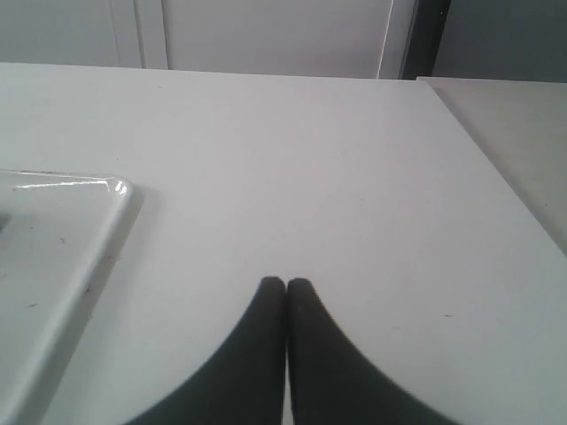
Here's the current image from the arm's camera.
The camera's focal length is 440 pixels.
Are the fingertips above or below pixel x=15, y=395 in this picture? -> In the picture, the fingertips are above pixel x=15, y=395.
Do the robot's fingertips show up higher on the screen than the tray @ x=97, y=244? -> No.
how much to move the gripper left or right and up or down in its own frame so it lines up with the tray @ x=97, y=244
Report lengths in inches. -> The gripper should go 6.2in left and 4.1in down.
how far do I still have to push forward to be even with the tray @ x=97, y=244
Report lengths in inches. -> That'd be 9.5in.
